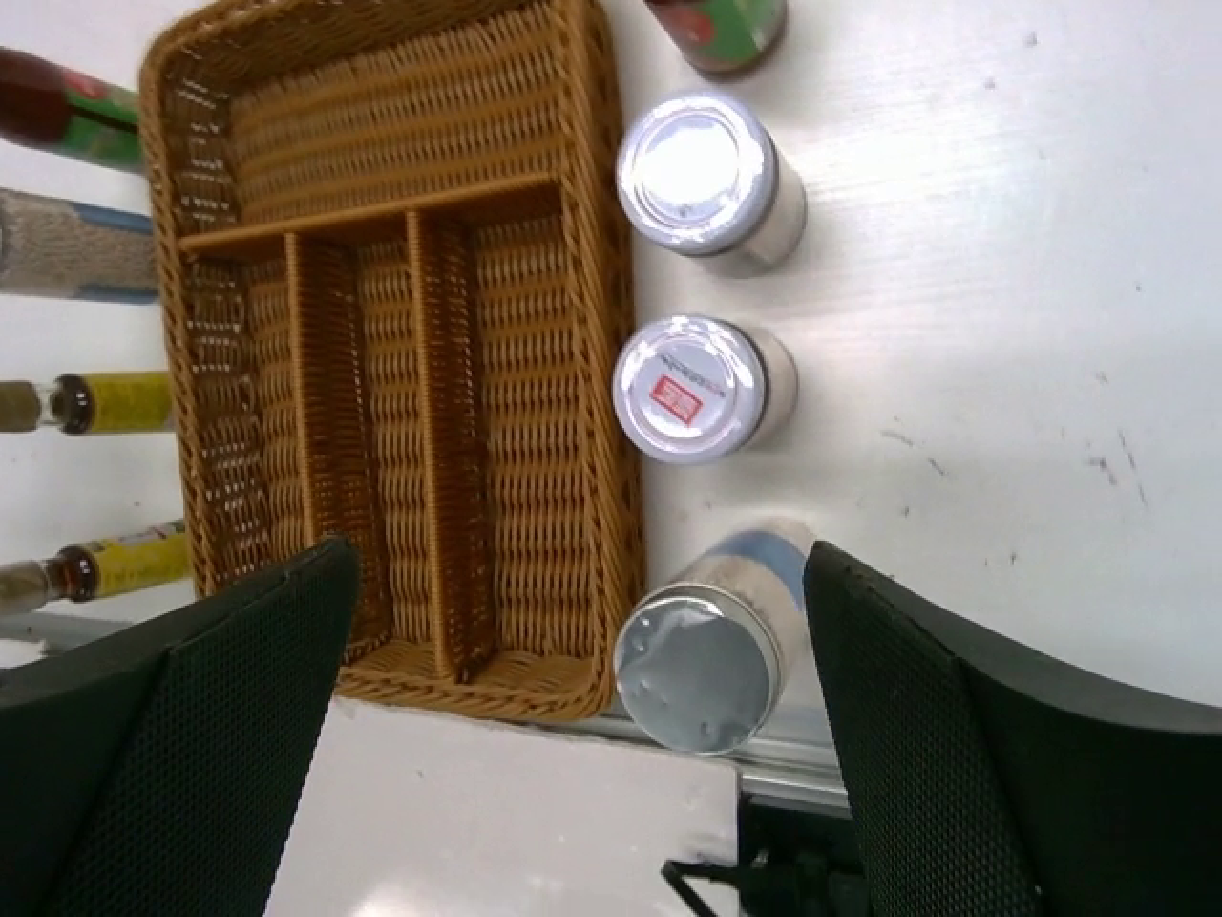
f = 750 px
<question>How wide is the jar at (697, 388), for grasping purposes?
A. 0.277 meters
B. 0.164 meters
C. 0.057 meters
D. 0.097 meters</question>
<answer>C</answer>
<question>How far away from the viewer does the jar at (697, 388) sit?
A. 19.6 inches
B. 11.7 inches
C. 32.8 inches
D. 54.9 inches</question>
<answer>B</answer>
